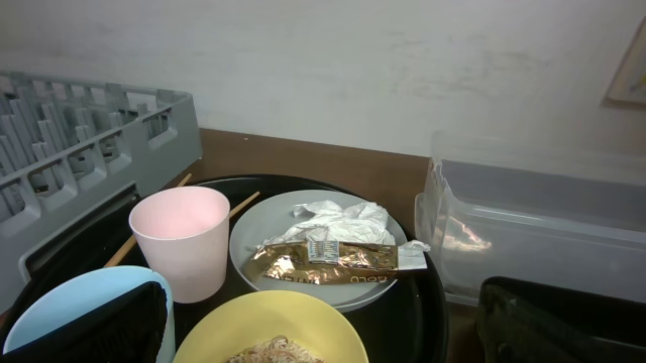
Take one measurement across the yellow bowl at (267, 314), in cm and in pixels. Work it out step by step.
Actual span ≈ 11.0 cm
Edge pixels: (195, 326), (352, 326)
Apparent span = 352 - 195 = 157 px
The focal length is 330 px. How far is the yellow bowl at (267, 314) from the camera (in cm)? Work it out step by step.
Depth = focal length · actual span / apparent span = 330 · 11.0 / 157 = 23.1 cm
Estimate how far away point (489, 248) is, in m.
0.284
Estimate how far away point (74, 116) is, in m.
0.574
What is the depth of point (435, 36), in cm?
52.0
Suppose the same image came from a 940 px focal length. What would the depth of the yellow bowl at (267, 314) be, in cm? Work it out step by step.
Depth = focal length · actual span / apparent span = 940 · 11.0 / 157 = 65.9 cm
